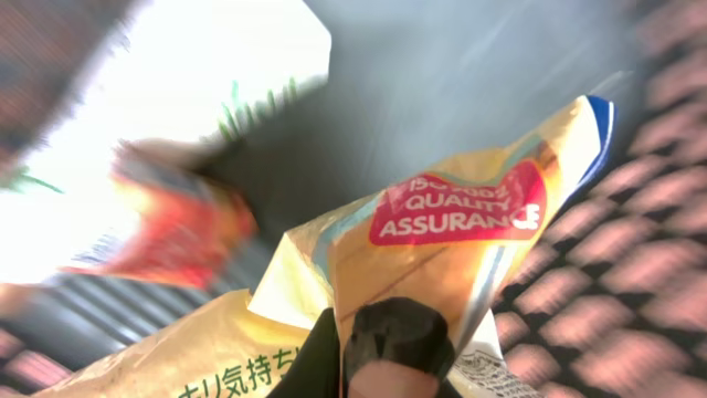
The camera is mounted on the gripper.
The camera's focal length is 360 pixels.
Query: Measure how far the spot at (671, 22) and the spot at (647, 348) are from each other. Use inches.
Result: ~5.9in.
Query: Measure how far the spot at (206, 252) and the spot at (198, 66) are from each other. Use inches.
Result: ~3.8in.
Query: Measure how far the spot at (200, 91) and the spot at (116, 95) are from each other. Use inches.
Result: ~1.2in.
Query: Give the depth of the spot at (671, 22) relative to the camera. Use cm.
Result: ~16.9cm.
